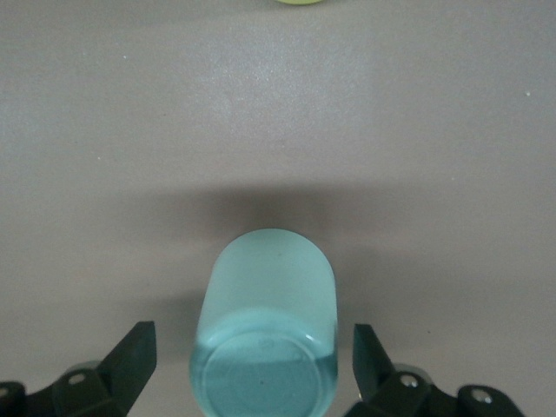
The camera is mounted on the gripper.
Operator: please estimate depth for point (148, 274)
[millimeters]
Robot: Somewhere near 201 mm.
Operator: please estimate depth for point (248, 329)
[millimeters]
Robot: Somewhere near 117 mm.
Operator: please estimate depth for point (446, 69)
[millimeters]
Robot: Somewhere near 176 mm.
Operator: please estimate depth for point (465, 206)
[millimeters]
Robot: Somewhere near 189 mm.
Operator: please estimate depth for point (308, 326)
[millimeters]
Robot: Somewhere near 119 mm.
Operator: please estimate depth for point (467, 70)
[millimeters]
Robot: Somewhere near 176 mm.
